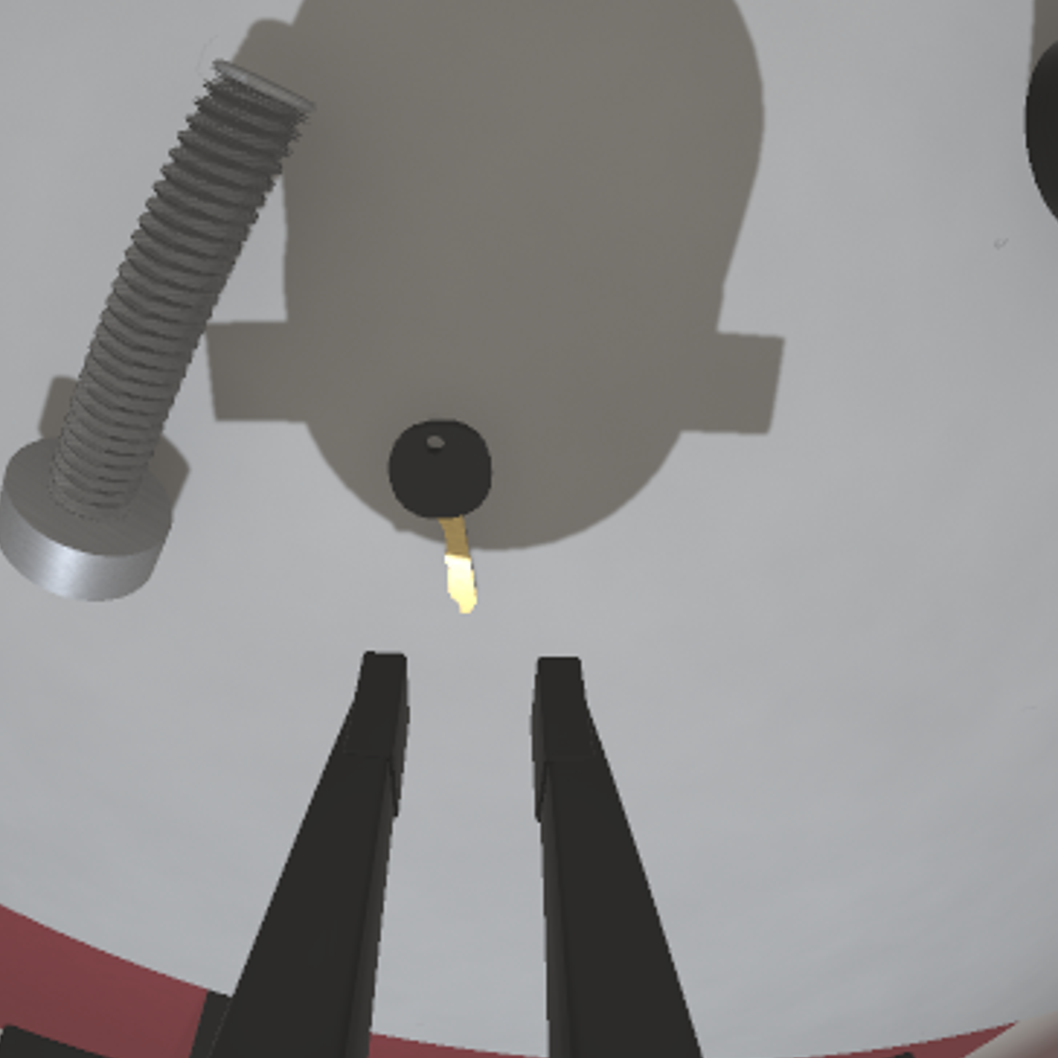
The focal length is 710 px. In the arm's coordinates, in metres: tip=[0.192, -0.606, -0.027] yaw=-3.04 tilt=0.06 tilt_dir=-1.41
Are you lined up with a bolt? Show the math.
Bolt: pixel (146, 353)
Going straight down, the gripper lands at: (475, 559)
Gap right in the picture ≈ -0.059 m
Gap up in the picture ≈ 0.055 m
Picture right, in the arm's axes = (cos(yaw), sin(yaw)) = (cos(-3.04), sin(-3.04)) = (-0.995, -0.101)
Picture up, in the arm's axes = (-sin(yaw), cos(yaw)) = (0.101, -0.995)
Move = gap right · picture right + gap up · picture up = -0.059 · (-0.995, -0.101) + 0.055 · (0.101, -0.995) = (0.064, -0.049) m
Target = tip + move = (0.192, -0.606) + (0.064, -0.049) = (0.256, -0.655) m
Length of the move = √(0.064² + (-0.049)²) = 0.081 m
Lined up (within 0.02 m)? 0.081 ≥ 0.02, so no
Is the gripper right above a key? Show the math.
Key: pixel (443, 489)
Going straight down, the gripper lands at: (475, 559)
Gap right in the picture ≈ -0.007 m
Gap up in the picture ≈ 0.019 m
Picture right, in the arm's axes = (cos(yaw), sin(yaw)) = (cos(-3.04), sin(-3.04)) = (-0.995, -0.101)
Picture up, in the arm's axes = (-sin(yaw), cos(yaw)) = (0.101, -0.995)
Move = gap right · picture right + gap up · picture up = -0.007 · (-0.995, -0.101) + 0.019 · (0.101, -0.995) = (0.009, -0.018) m
Target = tip + move = (0.192, -0.606) + (0.009, -0.018) = (0.201, -0.624) m
Length of the move = √(0.009² + (-0.018)²) = 0.02012 m
Lined up (within 0.02 m)? 0.02012 ≥ 0.02, so no
